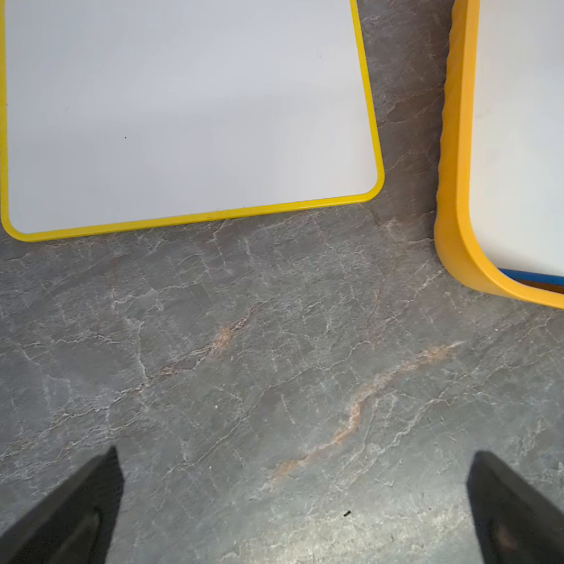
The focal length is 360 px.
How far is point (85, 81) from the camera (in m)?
0.29
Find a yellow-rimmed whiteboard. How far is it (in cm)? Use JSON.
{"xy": [186, 91], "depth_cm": 29.3}
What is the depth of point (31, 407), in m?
0.26
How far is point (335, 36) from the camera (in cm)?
30.6
